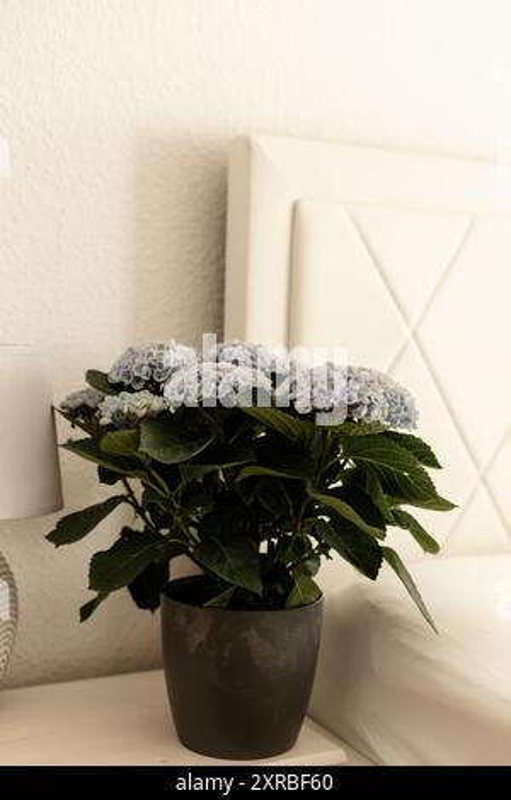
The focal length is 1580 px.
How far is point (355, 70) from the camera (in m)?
1.861
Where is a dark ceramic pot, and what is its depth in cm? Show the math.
Location: (237, 673)
Edge pixels: (179, 579), (285, 749)
Size in the image = √((285 − 179)² + (749 − 579)²) = 200 px
Physical size ≈ 18.9 cm
Depth = focal length × physical size ÷ size in the image = 1580 × 18.9 ÷ 200 = 149.3 cm
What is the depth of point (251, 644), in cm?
147.1
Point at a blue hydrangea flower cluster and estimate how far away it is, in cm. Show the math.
Location: (241, 385)
Edge pixels: (70, 395), (407, 392)
Size in the image = √((407 − 70)² + (395 − 392)²) = 337 px
Physical size ≈ 30.6 cm
Depth = focal length × physical size ÷ size in the image = 1580 × 30.6 ÷ 337 = 143.5 cm
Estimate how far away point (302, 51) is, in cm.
182.1
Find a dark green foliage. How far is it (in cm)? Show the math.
Location: (249, 502)
Edge pixels: (58, 523), (450, 502)
Size in the image = √((450 − 58)² + (523 − 502)²) = 393 px
Physical size ≈ 36.6 cm
Depth = focal length × physical size ÷ size in the image = 1580 × 36.6 ÷ 393 = 147.1 cm
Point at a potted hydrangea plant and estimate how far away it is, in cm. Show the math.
Location: (246, 516)
Edge pixels: (235, 754), (252, 346)
Size in the image = √((252 − 235)² + (754 − 346)²) = 408 px
Physical size ≈ 38.2 cm
Depth = focal length × physical size ÷ size in the image = 1580 × 38.2 ÷ 408 = 147.9 cm
